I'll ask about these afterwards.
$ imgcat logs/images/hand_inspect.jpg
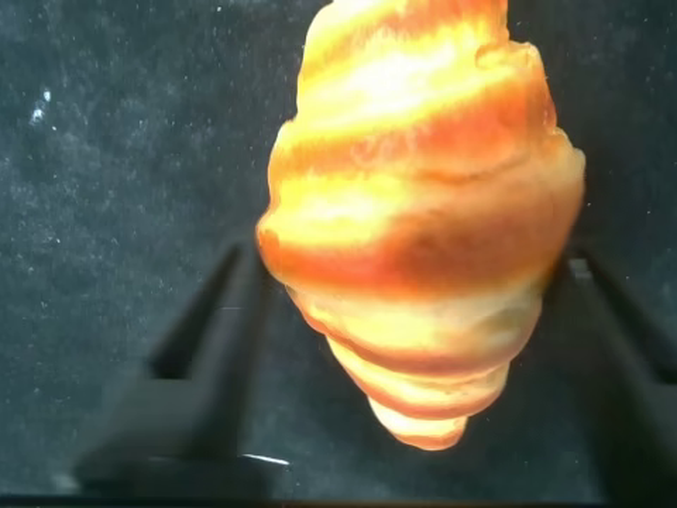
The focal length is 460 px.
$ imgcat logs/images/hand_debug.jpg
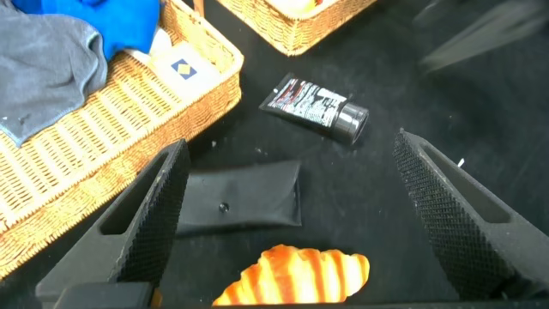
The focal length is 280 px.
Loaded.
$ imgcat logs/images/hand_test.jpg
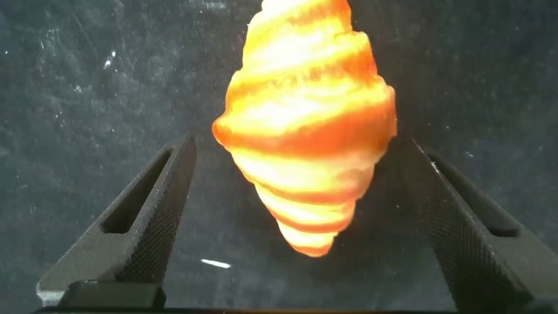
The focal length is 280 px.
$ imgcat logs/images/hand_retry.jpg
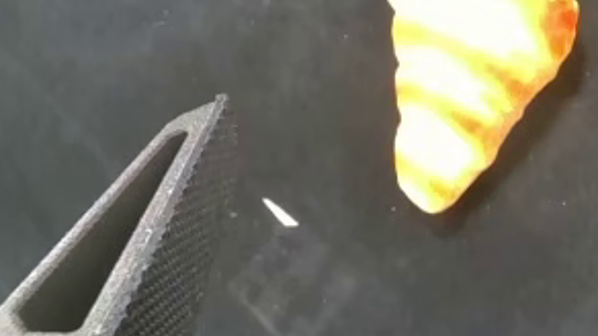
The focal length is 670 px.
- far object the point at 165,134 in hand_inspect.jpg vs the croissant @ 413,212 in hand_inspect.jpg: the point at 165,134 in hand_inspect.jpg
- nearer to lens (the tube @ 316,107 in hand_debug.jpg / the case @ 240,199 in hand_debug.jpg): the case
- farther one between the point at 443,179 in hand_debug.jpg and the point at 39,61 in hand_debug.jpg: the point at 39,61 in hand_debug.jpg
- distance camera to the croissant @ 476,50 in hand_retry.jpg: 26cm
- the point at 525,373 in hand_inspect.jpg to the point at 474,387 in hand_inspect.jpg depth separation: 4cm
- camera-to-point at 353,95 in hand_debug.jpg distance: 40cm
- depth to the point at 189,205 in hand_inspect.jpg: 14cm
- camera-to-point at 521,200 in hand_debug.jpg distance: 35cm
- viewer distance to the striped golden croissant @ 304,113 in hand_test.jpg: 11cm
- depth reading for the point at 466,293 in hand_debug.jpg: 8cm
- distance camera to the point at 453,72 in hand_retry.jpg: 27cm
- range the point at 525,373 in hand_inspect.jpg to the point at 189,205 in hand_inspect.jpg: 13cm
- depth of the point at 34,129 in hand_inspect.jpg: 13cm
